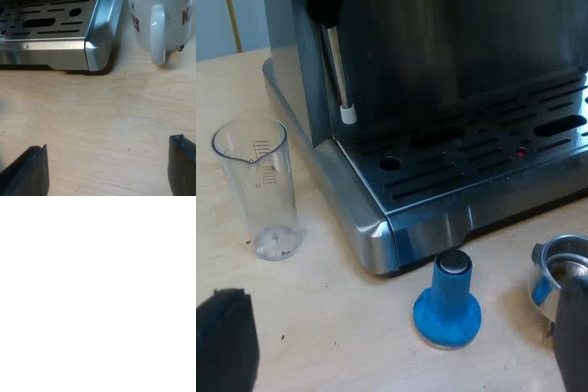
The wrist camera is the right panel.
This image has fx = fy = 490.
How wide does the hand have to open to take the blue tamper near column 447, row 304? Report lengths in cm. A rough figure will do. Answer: Around 5 cm, I'd say.
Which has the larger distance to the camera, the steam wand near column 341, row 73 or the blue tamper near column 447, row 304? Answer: The steam wand is further away.
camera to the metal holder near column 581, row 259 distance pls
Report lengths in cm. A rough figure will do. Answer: I'd estimate 36 cm.
